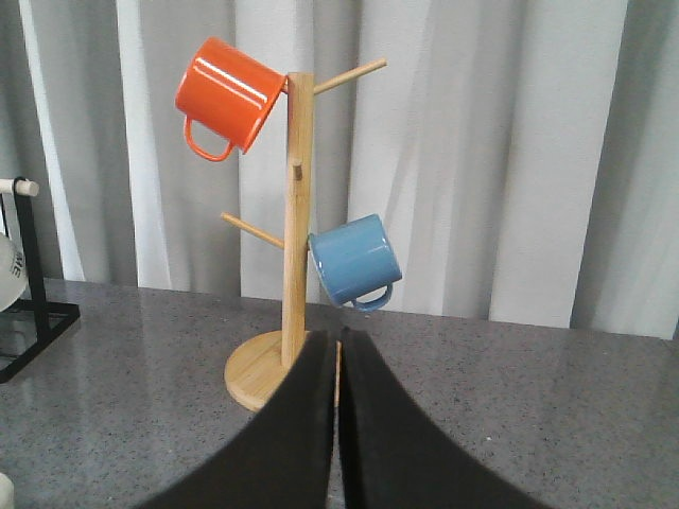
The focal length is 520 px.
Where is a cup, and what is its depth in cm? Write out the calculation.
Location: (227, 92)
Edges: (182, 81), (261, 126)
Span in the image = sqrt((261 - 182)^2 + (126 - 81)^2) = 91 px
Actual span ≈ 7.1 cm
Depth = focal length * actual span / span in the image = 520 * 7.1 / 91 = 40.6 cm
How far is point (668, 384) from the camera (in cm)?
54.6
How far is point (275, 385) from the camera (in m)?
0.492
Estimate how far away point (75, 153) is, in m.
0.644
